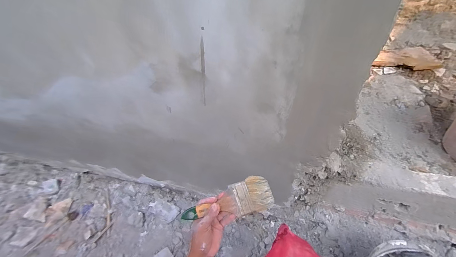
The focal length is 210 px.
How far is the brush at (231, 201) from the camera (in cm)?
48.1
